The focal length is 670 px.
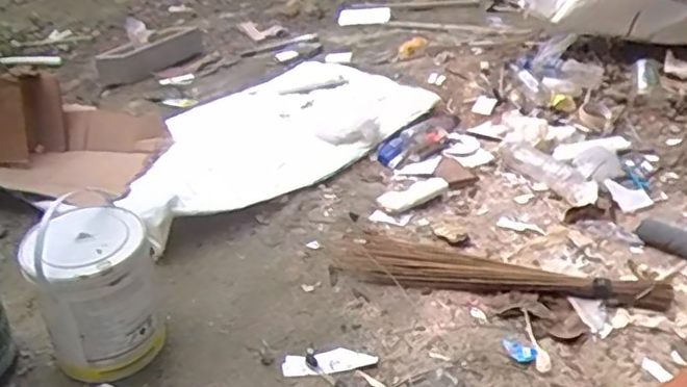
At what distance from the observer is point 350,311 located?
115.2 cm

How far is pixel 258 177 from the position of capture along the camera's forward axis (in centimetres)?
152.8

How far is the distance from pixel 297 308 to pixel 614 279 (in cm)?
56.3

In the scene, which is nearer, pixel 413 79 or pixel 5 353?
pixel 5 353

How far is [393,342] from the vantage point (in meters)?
1.07

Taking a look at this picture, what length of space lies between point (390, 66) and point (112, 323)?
1.29 m

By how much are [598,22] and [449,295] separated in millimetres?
1151

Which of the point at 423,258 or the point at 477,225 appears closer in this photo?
the point at 423,258

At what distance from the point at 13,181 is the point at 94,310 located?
35.43 inches

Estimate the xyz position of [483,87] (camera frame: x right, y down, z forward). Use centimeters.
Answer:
(39.1, -29.5, 186.5)

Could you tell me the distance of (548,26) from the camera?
80.56 inches

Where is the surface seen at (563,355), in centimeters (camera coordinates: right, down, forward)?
(33.7, 24.8, 102.4)

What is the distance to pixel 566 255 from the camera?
125.1 centimetres

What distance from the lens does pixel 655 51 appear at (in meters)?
1.94

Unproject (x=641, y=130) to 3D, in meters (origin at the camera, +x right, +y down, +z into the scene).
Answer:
(0.759, -0.160, 1.701)

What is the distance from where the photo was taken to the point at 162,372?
3.447 feet

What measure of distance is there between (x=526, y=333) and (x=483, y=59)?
1109 mm

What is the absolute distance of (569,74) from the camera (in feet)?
6.19

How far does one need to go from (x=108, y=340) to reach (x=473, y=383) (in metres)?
0.55

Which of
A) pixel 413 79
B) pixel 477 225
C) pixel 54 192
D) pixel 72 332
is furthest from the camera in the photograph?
pixel 413 79

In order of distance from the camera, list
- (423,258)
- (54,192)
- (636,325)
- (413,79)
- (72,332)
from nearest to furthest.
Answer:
1. (72,332)
2. (636,325)
3. (423,258)
4. (54,192)
5. (413,79)

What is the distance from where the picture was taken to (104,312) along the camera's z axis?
97.5cm

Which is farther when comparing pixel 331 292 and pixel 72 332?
pixel 331 292
